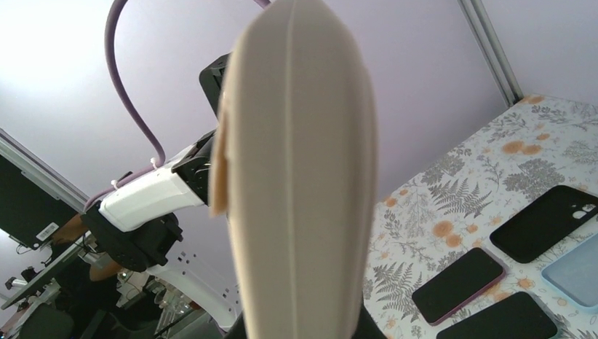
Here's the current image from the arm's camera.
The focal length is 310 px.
i need the depth for the spot at x=495, y=111
a) 1.666 m
b) 0.813 m
b

Taking the spot at x=299, y=203 as the reference, how far behind it is the spot at x=522, y=154 in depth?
a) 0.563 m
b) 0.285 m
c) 0.144 m
d) 0.073 m
a

Give me the range from the camera to the spot at x=305, y=241.
a) 0.032 m
b) 0.062 m
b

Let me know the depth of the spot at x=280, y=310.
a) 0.246 m
b) 0.099 m
c) 0.156 m
d) 0.062 m
d

The spot at x=133, y=182 is how far from the spot at x=305, y=241?
a) 0.403 m
b) 0.219 m
a

Check if the spot at x=133, y=182 is closer to camera than the spot at x=99, y=117.
a) Yes
b) No
a

how far between the spot at x=495, y=111 and the spot at x=99, y=117
a) 0.984 m
b) 1.737 m
a

